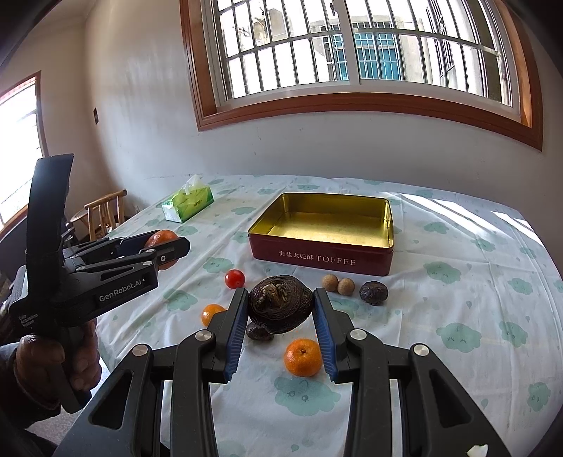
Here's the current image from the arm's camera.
* **measured depth of the point at (220, 104):** 961 mm
* **camera depth of the point at (170, 332):** 260 mm
* **foreground pick, the point at (415, 331) vs the point at (331, 252):** the point at (415, 331)
